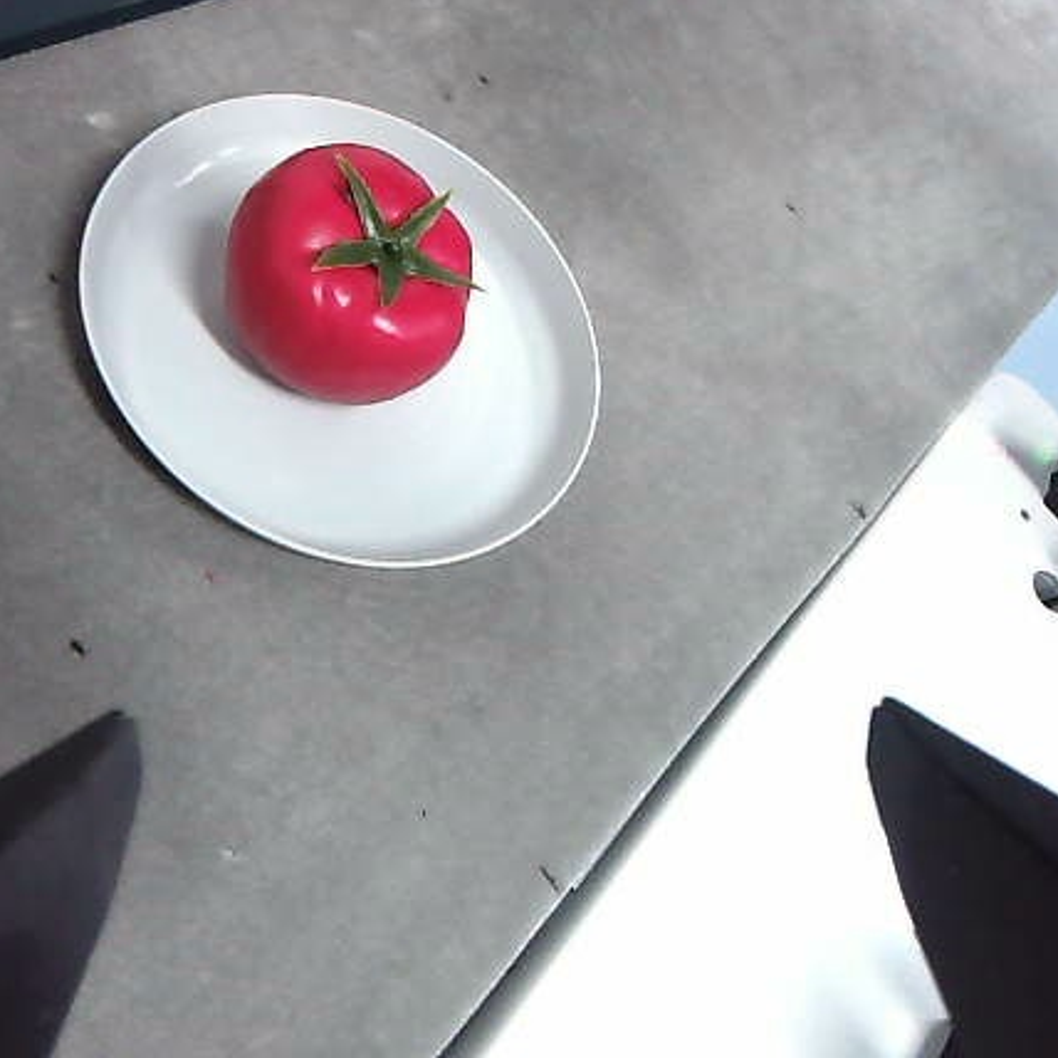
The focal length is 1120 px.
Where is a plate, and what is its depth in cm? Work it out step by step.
Pixel: (468, 453)
Edge pixels: (112, 172), (567, 491)
Apparent size = sqrt((567 - 112)^2 + (491 - 172)^2) = 556 px
Physical size: about 19.0 cm
Distance from the camera = focal length * physical size / apparent size = 1120 * 19.0 / 556 = 38.3 cm
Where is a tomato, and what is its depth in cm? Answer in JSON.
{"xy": [347, 275], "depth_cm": 35.2}
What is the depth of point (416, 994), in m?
0.325
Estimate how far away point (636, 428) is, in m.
0.452
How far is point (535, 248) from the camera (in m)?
0.446
